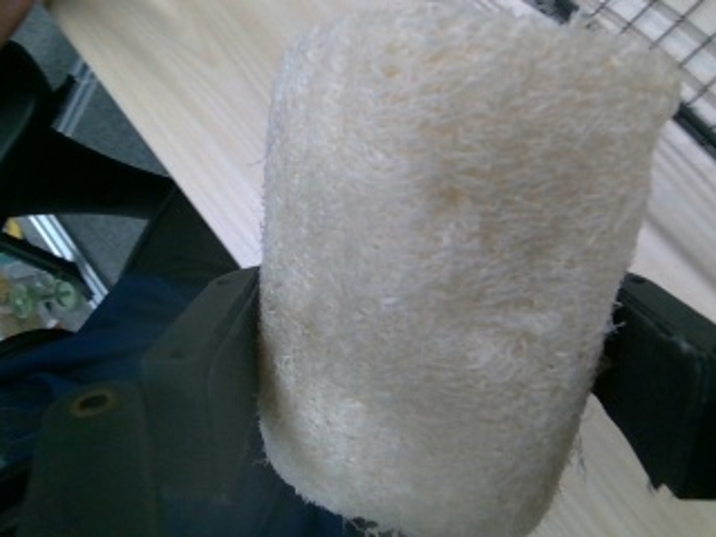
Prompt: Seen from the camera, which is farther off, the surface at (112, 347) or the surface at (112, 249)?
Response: The surface at (112, 249)

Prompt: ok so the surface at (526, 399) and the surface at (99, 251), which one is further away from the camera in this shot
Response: The surface at (99, 251)

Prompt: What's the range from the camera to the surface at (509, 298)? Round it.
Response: 6 centimeters

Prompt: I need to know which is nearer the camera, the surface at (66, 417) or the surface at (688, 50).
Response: The surface at (66, 417)

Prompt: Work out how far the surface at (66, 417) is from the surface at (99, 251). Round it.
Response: 134 centimeters

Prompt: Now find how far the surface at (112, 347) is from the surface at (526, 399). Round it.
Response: 36 centimeters

